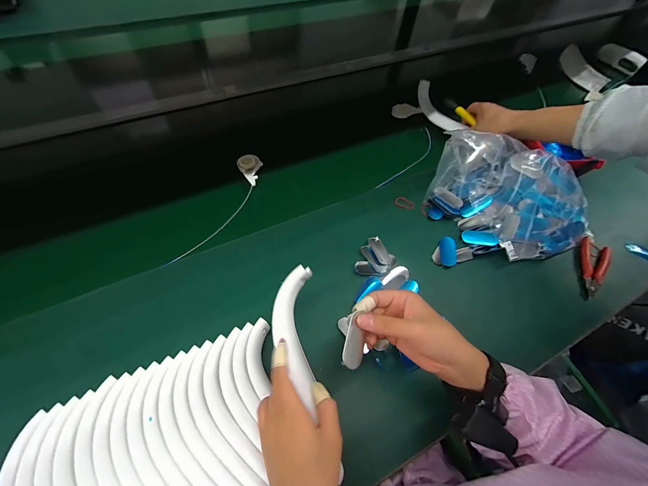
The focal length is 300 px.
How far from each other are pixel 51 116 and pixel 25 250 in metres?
0.69

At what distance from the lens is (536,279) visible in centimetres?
50.3

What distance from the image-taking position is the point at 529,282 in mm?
505

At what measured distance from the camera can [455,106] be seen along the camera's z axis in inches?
25.07

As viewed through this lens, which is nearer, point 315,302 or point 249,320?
point 249,320

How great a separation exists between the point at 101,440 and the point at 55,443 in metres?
0.05

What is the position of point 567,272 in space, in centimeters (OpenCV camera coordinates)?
(41.8, 5.1, 51.0)

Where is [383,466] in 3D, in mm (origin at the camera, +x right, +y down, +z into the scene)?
(79, 298, 396)

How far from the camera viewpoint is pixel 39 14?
1004mm

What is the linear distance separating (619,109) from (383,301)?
1.514 feet

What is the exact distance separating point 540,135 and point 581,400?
20.36 inches

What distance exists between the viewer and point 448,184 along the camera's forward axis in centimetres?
57.2

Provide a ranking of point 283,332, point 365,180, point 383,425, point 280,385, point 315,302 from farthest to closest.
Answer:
point 365,180 > point 315,302 > point 383,425 > point 283,332 > point 280,385

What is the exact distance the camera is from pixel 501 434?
0.952ft

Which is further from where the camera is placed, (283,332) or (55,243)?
(55,243)

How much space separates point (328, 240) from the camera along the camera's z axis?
0.59 m

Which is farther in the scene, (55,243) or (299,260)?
(55,243)

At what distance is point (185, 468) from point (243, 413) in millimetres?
70

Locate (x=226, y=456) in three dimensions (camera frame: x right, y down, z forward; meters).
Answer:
(-0.101, 0.221, 0.307)

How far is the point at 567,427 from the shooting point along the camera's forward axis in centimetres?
31.7

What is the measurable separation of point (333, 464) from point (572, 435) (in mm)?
257

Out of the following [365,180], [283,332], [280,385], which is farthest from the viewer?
[365,180]

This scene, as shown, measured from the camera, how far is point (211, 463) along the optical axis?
0.991ft
